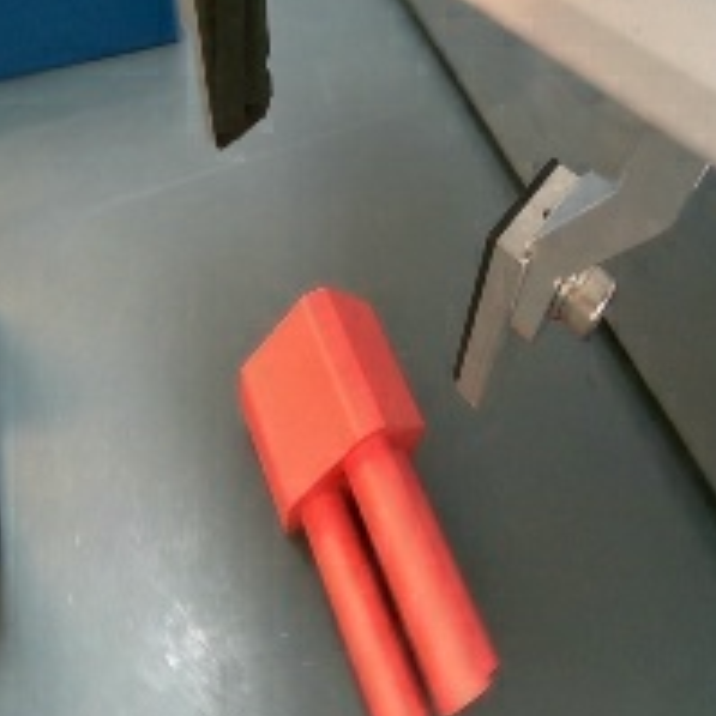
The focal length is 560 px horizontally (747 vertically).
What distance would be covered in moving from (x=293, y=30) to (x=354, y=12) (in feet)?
0.13

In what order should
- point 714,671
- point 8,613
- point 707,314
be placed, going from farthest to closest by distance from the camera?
point 707,314 > point 714,671 > point 8,613

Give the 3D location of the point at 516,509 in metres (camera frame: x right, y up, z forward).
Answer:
(0.060, -0.043, 0.218)

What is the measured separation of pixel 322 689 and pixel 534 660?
73 millimetres

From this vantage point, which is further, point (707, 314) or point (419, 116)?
point (419, 116)

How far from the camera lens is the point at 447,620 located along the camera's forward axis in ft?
0.52

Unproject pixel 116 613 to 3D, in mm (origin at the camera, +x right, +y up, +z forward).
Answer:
(-81, -64, 184)

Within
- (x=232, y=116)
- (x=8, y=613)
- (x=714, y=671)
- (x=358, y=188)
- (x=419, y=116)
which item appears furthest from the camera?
(x=419, y=116)

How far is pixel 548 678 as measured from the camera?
194mm

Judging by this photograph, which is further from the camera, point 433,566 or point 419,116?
point 419,116

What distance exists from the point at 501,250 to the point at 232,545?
13.1 cm

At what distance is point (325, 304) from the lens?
181 millimetres

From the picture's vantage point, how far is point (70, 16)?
0.896 ft

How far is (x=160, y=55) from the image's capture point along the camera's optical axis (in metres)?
0.30

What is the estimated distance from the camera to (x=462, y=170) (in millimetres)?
290

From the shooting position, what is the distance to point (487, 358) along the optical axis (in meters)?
0.13

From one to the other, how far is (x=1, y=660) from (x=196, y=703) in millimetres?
63

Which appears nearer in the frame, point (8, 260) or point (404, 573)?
point (404, 573)

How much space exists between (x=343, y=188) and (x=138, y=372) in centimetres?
11.8

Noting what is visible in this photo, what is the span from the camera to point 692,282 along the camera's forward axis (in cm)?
23.0

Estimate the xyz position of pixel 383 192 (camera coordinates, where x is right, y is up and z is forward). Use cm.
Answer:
(1.2, 6.1, 27.7)

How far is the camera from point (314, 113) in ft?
0.97

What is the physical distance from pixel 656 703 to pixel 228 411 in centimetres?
16.8
